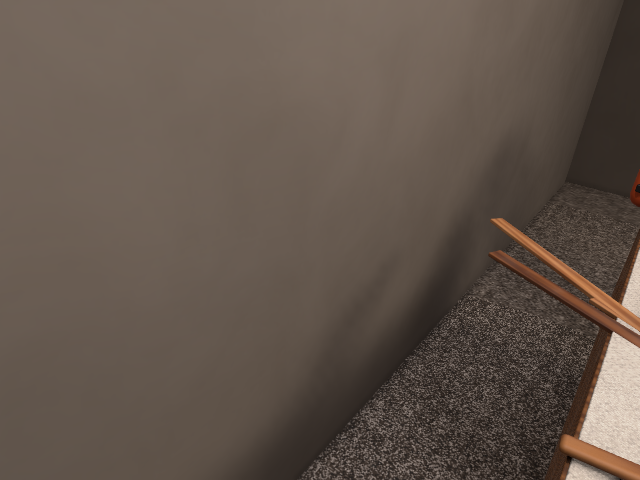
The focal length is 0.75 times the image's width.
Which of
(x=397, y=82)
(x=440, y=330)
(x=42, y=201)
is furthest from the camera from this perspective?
(x=440, y=330)

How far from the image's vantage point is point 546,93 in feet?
7.582

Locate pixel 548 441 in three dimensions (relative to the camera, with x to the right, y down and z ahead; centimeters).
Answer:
(73.5, 64.8, 156.5)

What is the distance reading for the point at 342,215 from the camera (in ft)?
3.549

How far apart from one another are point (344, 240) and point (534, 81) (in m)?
1.424

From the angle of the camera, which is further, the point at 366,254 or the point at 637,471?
the point at 366,254

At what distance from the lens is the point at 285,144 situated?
83.4 cm

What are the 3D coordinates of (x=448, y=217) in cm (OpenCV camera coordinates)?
(45.2, -7.9, 171.2)

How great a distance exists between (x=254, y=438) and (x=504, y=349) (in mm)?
1246

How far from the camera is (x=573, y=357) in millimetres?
1950

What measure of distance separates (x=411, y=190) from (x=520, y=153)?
3.887 feet

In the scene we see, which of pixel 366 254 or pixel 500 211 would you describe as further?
pixel 500 211

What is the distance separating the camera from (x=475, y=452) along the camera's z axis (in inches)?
59.29

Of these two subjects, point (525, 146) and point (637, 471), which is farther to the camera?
point (525, 146)

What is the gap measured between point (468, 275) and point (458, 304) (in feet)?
0.468

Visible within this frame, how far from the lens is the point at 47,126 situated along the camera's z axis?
0.505 meters

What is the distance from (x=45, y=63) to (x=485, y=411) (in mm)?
1631

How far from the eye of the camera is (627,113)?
350.2 cm

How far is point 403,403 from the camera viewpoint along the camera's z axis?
1664 mm

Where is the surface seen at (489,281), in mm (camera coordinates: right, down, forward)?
(846, 207, 2429)

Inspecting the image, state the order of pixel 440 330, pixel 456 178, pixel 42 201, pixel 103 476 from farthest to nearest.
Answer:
pixel 440 330 > pixel 456 178 > pixel 103 476 > pixel 42 201

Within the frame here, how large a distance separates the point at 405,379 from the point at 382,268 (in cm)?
59.7

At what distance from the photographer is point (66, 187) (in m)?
0.543
